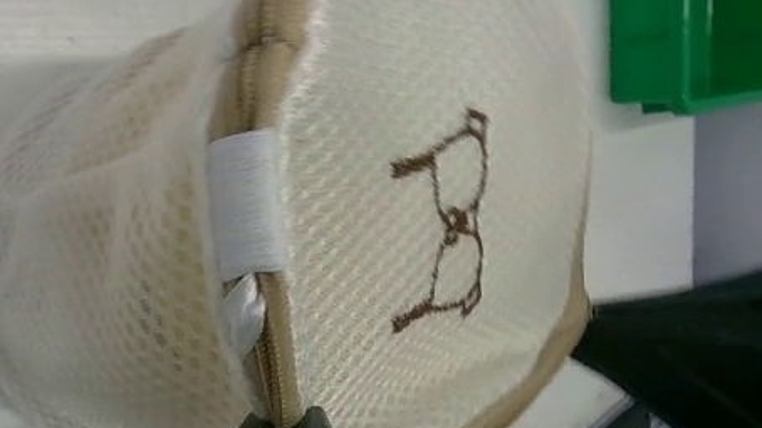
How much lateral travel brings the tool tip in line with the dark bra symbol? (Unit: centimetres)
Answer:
right 4.2
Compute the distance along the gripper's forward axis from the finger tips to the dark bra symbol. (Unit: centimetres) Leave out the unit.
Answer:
5.0
